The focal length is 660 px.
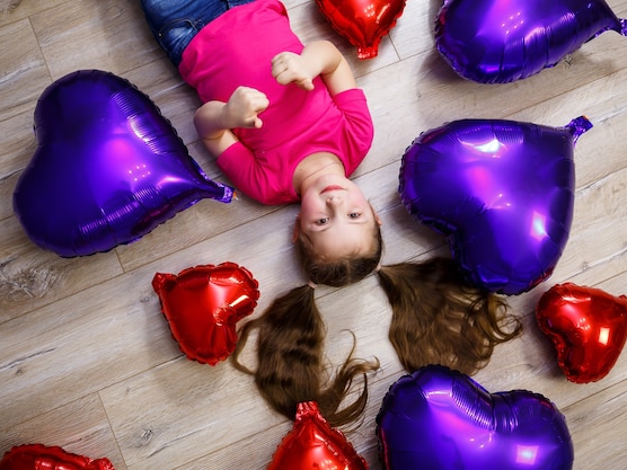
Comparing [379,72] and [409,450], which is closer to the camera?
[409,450]

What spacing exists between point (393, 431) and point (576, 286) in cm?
49

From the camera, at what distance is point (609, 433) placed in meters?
1.39

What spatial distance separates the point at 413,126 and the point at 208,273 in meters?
0.55

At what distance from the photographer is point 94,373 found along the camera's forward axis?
136 cm

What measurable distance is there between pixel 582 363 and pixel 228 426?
0.72 m

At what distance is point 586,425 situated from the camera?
139 centimetres

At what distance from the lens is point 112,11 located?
1.43 m

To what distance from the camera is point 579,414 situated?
1395mm

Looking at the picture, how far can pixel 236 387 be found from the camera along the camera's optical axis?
1364mm

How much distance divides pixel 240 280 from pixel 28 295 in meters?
0.45

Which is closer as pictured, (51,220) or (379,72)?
(51,220)

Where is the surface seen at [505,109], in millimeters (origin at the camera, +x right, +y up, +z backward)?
(426, 277, -1466)

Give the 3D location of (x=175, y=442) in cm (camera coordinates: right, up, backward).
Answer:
(-28, -42, -135)

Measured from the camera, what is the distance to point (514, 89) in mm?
1470

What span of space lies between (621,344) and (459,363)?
1.06ft

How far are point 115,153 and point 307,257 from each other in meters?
0.40

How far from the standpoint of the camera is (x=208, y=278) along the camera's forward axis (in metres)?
1.29

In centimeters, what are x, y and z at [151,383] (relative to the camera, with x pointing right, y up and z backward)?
(-33, -30, -136)

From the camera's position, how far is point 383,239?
1.42 m
